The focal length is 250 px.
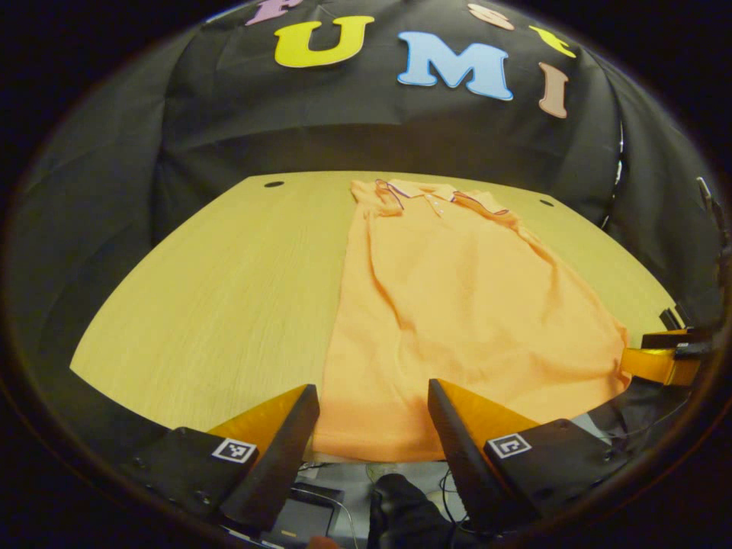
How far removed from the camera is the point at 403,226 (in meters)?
0.391

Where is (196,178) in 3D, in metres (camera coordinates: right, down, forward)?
(-0.674, -0.440, 0.722)

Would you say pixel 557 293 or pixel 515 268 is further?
pixel 515 268

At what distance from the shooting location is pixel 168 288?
0.251 meters

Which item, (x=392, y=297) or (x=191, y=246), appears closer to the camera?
(x=392, y=297)

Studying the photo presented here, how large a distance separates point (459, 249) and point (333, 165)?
59.7cm

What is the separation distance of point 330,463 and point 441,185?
0.670 m

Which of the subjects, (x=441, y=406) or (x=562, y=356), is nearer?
(x=441, y=406)

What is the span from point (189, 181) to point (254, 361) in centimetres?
97.3

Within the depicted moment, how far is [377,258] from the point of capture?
0.309 meters

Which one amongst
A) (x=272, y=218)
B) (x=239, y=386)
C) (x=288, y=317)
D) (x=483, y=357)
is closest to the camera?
(x=239, y=386)

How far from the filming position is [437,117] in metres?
0.600

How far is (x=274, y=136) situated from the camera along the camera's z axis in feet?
2.133

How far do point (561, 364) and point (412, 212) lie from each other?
0.382 m

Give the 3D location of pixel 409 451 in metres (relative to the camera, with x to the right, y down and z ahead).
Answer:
(0.028, 0.135, 0.120)

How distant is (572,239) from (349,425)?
0.601 metres

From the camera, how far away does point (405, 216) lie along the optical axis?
1.398 ft

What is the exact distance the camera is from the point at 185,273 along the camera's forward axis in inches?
11.02

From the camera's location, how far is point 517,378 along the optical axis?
16.5cm

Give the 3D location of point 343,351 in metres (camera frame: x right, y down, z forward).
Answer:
(-0.019, 0.074, 0.196)

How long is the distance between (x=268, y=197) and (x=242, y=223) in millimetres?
155

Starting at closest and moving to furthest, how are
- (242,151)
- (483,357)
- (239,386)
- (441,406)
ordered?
(441,406) < (239,386) < (483,357) < (242,151)

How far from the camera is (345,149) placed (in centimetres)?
69.7
